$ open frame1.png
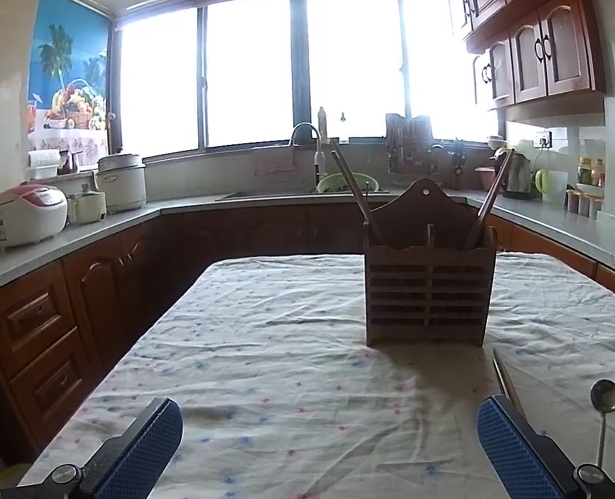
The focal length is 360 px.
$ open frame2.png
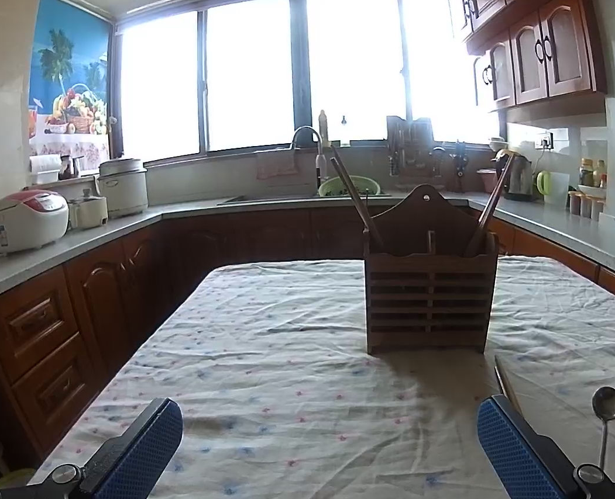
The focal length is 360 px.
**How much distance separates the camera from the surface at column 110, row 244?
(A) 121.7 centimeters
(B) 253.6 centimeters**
(A)

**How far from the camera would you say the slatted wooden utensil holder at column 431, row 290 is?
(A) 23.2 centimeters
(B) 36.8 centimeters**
(B)

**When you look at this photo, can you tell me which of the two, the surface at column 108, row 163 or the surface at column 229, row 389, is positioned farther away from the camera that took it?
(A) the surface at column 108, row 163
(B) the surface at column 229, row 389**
(A)

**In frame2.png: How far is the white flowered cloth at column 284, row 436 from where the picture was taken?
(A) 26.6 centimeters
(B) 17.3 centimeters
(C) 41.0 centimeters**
(A)

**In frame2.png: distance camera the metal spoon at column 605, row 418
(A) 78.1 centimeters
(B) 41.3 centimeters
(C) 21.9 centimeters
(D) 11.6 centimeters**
(C)

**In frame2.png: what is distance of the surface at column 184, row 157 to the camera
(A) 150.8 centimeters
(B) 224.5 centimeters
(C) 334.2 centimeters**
(B)

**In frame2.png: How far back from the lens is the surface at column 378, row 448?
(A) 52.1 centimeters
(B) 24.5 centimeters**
(B)

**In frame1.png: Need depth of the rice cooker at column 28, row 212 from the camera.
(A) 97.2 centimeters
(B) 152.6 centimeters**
(A)

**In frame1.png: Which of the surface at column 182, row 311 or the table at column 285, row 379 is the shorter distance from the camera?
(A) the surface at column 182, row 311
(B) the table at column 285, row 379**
(B)

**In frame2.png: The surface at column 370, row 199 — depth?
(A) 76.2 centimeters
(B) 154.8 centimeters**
(B)

